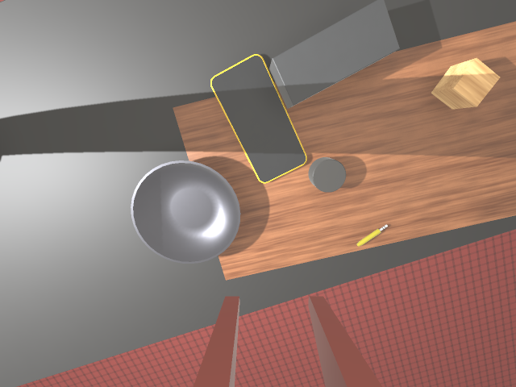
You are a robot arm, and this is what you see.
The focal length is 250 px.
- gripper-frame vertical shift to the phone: 0.08 metres up
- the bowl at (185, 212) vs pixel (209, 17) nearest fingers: the bowl
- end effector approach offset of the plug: 0.24 metres
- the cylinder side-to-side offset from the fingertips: 0.09 metres right
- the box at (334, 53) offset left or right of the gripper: 0.08 metres right
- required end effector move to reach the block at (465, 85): 0.24 metres right; 0.12 metres up; 0.22 metres forward
